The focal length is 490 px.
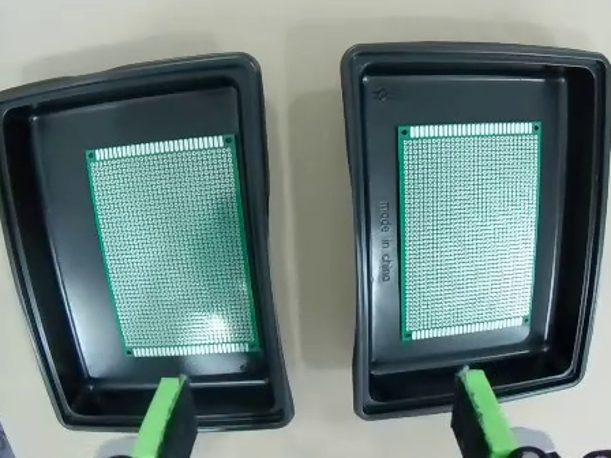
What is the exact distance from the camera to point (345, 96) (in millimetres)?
207

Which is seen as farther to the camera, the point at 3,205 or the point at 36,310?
the point at 36,310

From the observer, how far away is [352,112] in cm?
20.8

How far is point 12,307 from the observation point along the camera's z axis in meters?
0.264

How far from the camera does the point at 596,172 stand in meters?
0.219

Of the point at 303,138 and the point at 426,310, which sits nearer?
the point at 303,138

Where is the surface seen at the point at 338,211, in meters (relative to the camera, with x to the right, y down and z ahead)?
(0.017, -0.009, 0.252)

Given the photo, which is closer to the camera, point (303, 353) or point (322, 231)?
point (322, 231)

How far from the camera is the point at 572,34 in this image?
0.227 m

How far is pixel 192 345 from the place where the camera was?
0.270 metres

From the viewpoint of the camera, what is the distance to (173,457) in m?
0.118

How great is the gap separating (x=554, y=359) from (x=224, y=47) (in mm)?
255

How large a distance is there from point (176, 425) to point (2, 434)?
66.98 inches

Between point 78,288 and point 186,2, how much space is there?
0.542 ft

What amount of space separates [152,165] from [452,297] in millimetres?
177

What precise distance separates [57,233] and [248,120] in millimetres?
128

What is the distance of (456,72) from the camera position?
0.745ft

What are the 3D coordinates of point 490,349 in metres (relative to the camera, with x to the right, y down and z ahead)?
(0.110, 0.072, 0.275)

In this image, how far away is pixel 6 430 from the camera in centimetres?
29.0

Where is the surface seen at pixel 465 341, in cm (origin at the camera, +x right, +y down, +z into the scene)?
(9.4, 6.6, 27.4)

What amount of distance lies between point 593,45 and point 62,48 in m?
0.287
